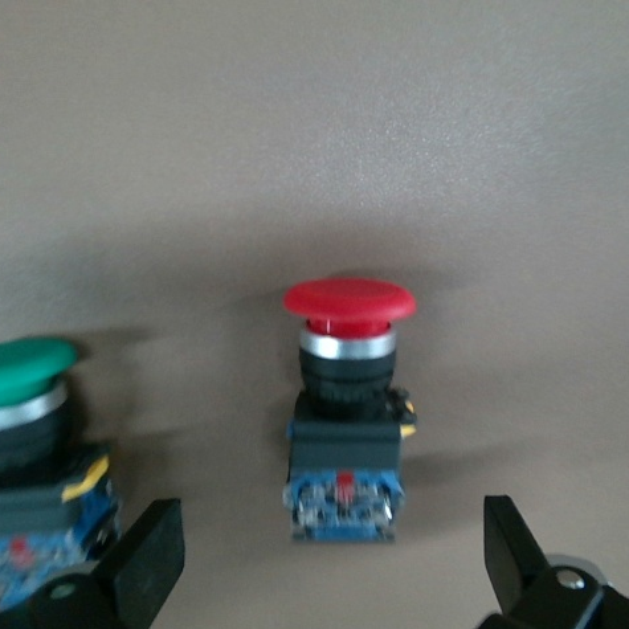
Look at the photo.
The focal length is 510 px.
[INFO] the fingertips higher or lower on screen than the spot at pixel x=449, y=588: Higher
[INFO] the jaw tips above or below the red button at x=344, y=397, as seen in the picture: Below
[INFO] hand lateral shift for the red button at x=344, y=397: Right 0.4 cm
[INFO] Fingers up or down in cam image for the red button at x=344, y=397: Up
